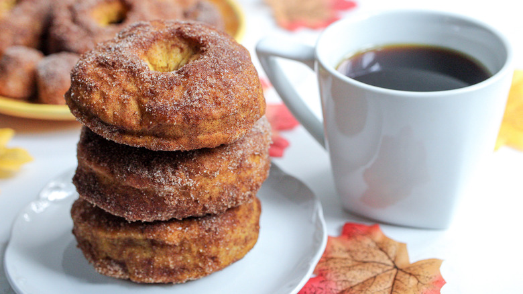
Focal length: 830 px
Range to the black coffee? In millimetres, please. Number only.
399
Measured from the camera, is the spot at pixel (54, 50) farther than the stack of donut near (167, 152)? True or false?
true
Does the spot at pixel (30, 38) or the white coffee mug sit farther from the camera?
spot at pixel (30, 38)
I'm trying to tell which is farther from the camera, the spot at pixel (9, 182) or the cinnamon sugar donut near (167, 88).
spot at pixel (9, 182)
